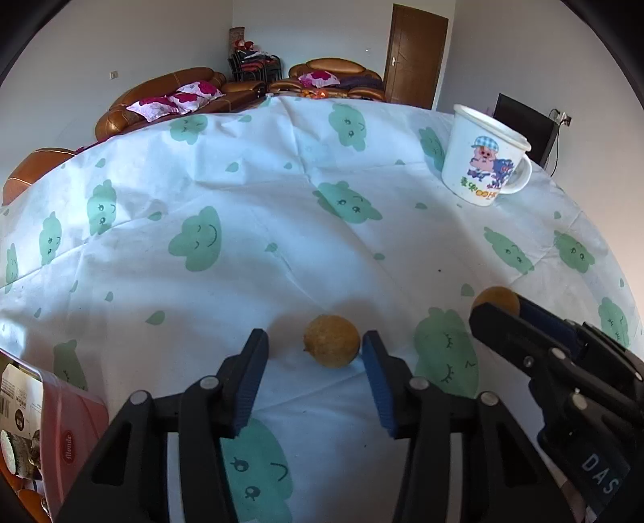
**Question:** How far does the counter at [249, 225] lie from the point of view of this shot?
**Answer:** Approx. 0.176 m.

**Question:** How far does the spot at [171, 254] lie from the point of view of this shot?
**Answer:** Approx. 0.158 m.

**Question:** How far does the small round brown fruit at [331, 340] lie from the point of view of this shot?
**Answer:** Approx. 0.105 m.

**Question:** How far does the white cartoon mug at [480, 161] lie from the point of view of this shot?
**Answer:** Approx. 0.188 m.

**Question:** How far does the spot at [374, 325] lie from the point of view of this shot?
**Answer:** Approx. 0.129 m.

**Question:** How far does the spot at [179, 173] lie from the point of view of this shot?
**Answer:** Approx. 0.201 m.

